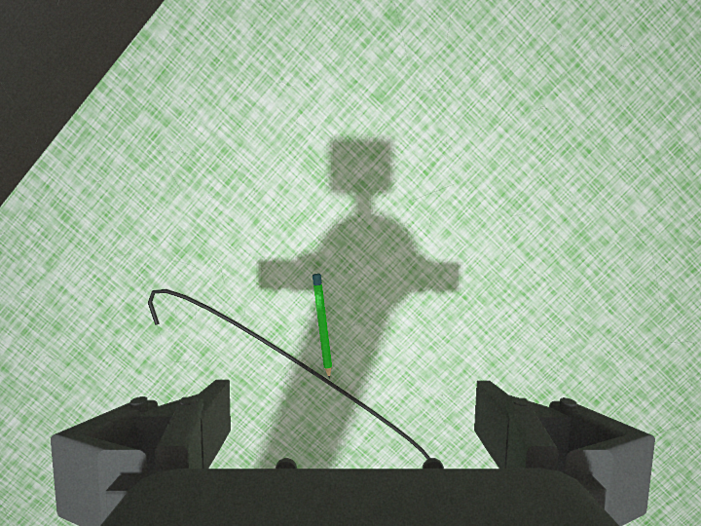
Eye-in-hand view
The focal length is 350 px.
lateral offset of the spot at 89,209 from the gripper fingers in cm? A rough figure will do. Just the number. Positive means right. -25
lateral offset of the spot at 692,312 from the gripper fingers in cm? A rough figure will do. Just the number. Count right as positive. 35
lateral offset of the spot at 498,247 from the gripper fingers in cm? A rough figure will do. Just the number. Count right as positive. 15
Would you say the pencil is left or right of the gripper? left
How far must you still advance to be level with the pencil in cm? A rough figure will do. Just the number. 22
